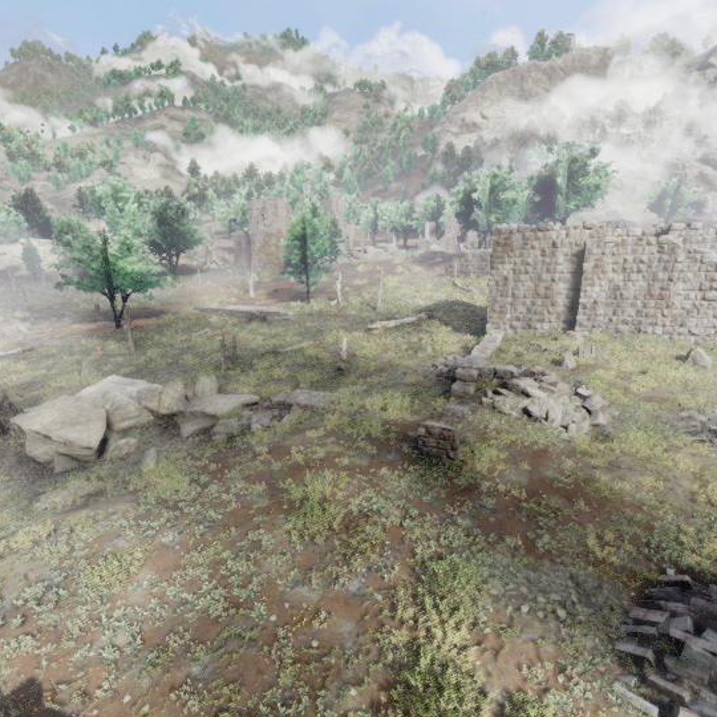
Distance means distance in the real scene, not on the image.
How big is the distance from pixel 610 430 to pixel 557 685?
989 centimetres

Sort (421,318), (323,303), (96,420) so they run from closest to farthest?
(96,420), (421,318), (323,303)

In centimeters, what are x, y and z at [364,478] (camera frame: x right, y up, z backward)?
(19, -375, -1298)

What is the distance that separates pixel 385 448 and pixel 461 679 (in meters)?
7.92

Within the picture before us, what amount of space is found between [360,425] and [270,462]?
12.7ft

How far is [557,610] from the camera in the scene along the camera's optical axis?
8827mm

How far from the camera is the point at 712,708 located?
6734 millimetres

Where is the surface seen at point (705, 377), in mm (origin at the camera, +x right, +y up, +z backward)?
(15494, -907, -18977)

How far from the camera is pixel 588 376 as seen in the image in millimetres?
18293

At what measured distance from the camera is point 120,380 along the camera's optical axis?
22.9 meters

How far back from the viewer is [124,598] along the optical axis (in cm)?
917

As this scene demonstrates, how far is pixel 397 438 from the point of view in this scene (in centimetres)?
1497

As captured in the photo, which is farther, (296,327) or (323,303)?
(323,303)

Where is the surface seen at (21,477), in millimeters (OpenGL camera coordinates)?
(-12893, -4586, -16003)

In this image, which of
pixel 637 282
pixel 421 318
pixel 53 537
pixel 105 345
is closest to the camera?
pixel 53 537

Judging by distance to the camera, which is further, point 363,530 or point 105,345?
point 105,345

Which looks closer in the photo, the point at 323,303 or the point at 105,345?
the point at 105,345

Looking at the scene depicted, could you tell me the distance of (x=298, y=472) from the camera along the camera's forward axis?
13.1m

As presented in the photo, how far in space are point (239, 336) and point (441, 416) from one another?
24.3 m

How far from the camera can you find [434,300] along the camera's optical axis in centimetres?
3879

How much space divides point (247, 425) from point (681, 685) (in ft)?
49.3

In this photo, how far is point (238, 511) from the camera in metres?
11.8

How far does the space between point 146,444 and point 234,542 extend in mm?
9295
